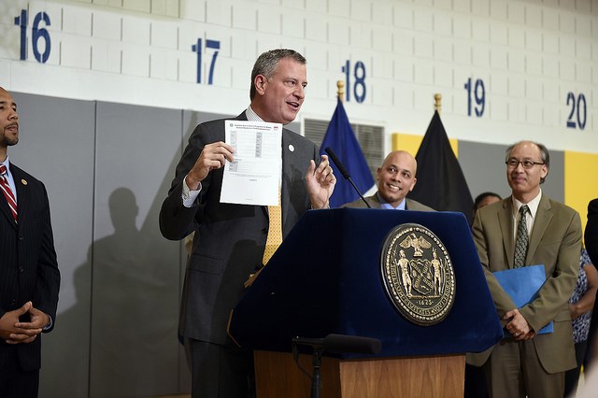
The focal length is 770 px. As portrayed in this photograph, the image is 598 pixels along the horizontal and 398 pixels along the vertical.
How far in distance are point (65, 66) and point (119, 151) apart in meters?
0.66

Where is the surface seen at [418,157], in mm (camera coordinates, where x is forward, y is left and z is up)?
(6027, -932, 325)

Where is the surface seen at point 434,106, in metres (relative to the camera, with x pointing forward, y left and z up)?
(6.59, -1.16, 0.79)

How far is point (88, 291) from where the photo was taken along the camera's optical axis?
5.08 metres

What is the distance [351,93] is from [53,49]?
7.82ft

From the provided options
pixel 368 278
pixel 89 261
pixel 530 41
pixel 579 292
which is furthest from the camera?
pixel 530 41

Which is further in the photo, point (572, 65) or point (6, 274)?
point (572, 65)

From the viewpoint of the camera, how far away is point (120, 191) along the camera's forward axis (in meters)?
5.22

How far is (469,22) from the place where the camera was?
274 inches

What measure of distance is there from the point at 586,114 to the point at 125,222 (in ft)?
15.6

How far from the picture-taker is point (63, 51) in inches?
201

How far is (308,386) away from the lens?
6.64 ft

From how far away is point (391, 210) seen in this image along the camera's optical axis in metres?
2.00

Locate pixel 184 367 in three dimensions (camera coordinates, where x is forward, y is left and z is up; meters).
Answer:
(5.38, 0.80, -1.18)

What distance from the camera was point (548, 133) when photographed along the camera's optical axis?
734 cm

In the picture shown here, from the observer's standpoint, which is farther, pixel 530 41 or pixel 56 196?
pixel 530 41

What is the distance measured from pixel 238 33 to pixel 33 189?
252 cm

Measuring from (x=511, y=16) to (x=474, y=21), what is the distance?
46cm

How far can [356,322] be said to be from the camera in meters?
1.88

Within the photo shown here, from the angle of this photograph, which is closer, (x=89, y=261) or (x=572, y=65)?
(x=89, y=261)

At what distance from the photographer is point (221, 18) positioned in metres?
5.72

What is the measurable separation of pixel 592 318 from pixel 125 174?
3149 mm

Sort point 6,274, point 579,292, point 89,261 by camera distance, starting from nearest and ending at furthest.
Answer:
point 6,274, point 579,292, point 89,261
